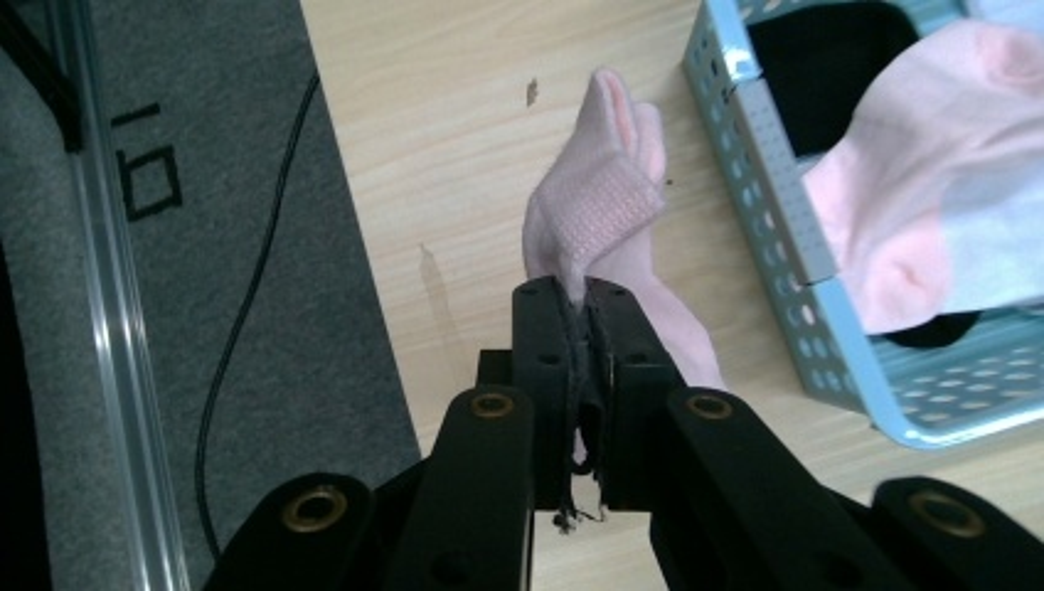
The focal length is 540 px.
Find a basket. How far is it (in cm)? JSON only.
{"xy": [941, 397], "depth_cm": 21.3}
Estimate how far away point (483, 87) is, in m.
0.296
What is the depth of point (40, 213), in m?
0.994
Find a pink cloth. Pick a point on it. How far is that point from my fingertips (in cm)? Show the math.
Where the fingertips would meet: pixel (567, 331), depth: about 11.4 cm
Pink cloth: pixel (946, 119), depth: about 22.8 cm
Forward = object depth - fingertip depth = 22.8 - 11.4 = 11.4 cm
Right of the fingertips: about 17.3 cm
Down from the fingertips: about -8.4 cm
Total distance = sqrt(forward^2 + right^2 + down^2) = sqrt(11.4^2 + 17.3^2 + (-8.4)^2) = 22.4 cm
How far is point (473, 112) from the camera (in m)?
0.295
